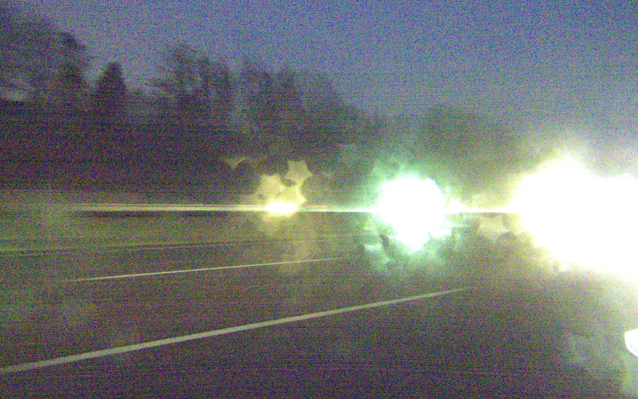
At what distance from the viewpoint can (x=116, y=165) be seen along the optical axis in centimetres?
3488

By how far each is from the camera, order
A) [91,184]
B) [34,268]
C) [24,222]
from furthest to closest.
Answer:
1. [91,184]
2. [24,222]
3. [34,268]

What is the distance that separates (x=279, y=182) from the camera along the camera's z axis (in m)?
47.2

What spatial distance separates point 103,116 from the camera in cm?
4101

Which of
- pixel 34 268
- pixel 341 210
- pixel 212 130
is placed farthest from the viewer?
pixel 212 130

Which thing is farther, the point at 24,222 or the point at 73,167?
the point at 73,167

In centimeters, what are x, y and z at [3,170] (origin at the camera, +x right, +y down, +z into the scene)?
(-2821, -252, 2978)

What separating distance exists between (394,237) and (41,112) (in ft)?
132

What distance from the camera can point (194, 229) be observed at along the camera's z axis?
12.2 m

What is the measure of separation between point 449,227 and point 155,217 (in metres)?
15.3

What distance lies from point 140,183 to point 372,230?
1154 inches

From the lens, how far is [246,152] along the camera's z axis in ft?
149

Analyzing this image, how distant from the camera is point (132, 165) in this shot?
1383 inches

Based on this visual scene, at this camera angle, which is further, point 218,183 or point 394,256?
point 218,183

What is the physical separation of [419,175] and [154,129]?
143 ft

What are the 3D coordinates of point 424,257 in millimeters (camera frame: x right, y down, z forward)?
(2894, 1525, 8980)

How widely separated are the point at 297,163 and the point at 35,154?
29228 mm

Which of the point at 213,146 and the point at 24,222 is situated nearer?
the point at 24,222

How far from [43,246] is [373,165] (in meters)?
55.8

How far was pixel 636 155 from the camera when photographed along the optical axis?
36.3 meters

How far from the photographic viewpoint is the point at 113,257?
8575 mm

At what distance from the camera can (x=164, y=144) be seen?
40.7 m

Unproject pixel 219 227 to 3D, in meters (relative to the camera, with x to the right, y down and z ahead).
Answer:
(-3.78, 1.04, 12.61)
